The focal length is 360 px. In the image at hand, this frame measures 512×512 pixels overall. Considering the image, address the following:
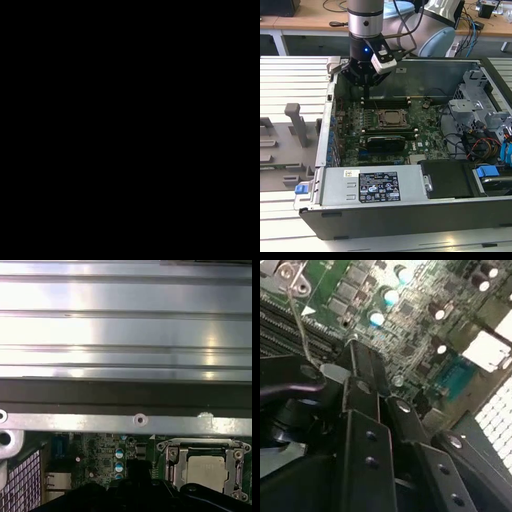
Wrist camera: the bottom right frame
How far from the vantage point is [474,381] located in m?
0.23

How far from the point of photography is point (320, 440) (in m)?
0.11

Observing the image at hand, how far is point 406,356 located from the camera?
0.24 m

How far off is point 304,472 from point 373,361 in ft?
0.26

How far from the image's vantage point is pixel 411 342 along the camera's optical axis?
232 mm

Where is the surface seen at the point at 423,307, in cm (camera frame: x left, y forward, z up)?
(-2.2, 22.2, 4.7)

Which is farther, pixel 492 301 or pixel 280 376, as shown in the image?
pixel 492 301

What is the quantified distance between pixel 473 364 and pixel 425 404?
3.9 cm

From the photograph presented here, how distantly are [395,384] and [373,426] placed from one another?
0.476ft

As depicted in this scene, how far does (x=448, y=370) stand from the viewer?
0.794ft

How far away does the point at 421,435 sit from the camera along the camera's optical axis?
115 mm

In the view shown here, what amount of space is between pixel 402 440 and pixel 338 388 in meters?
0.03

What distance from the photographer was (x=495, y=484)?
0.359 ft

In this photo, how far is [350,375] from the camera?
0.14 meters

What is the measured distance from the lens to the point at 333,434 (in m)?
0.10

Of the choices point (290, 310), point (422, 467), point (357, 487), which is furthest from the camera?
point (290, 310)

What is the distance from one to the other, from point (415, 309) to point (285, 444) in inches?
5.50

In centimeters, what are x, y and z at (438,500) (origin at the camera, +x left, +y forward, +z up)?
(-1.1, 8.3, -2.6)

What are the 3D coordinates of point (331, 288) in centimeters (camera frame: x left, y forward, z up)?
(3.2, 20.7, 5.6)

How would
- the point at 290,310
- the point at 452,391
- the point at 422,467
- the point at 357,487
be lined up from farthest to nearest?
the point at 452,391 > the point at 290,310 > the point at 422,467 > the point at 357,487

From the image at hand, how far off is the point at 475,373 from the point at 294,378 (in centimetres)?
15.5

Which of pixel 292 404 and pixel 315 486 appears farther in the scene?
pixel 292 404

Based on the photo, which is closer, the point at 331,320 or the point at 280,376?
the point at 280,376
